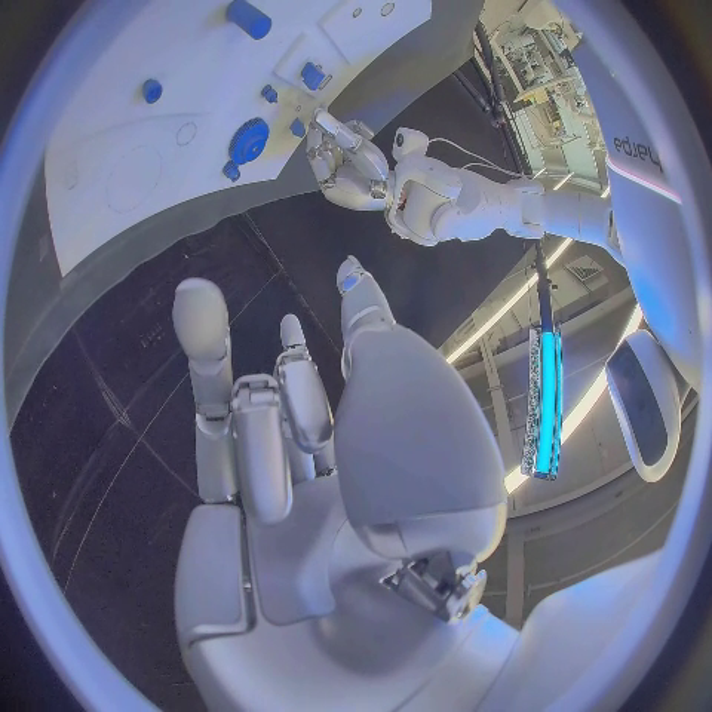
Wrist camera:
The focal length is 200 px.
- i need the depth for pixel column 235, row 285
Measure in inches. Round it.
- 29 in
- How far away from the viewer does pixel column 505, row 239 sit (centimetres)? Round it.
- 109 cm
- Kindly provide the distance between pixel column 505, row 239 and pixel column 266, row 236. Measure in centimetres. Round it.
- 153 cm
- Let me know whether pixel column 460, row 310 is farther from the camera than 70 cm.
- yes
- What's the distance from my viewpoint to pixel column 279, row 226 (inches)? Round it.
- 32 in
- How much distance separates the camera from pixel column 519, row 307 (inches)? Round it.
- 99 in
